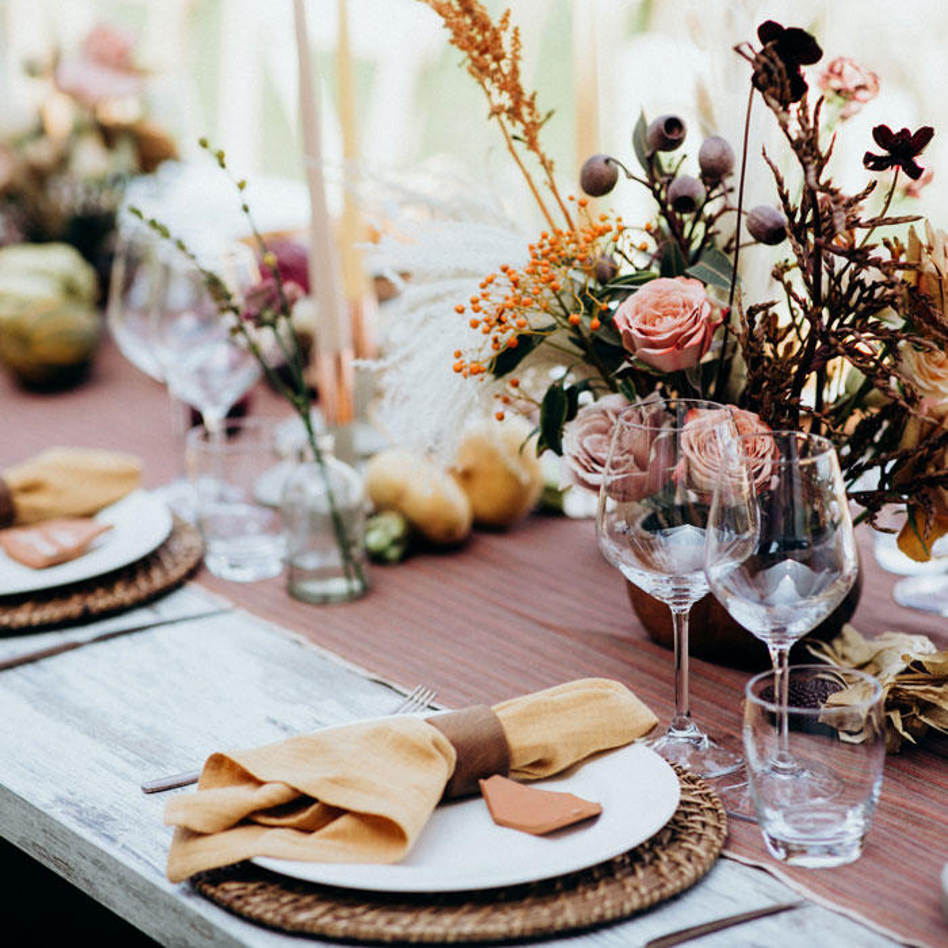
est. length of the wine glass at x=666, y=536 (m): 0.23
the mustard yellow linen napkin at x=377, y=780 real-world length (m): 0.28
the silver fork size along longest axis (m): 0.21
which nearer the white ceramic plate at x=509, y=849 vs the silver fork: white ceramic plate
the woven rattan placemat at x=489, y=906 max extent (m): 0.27
approx. length of the white ceramic plate at x=509, y=849 (m): 0.24
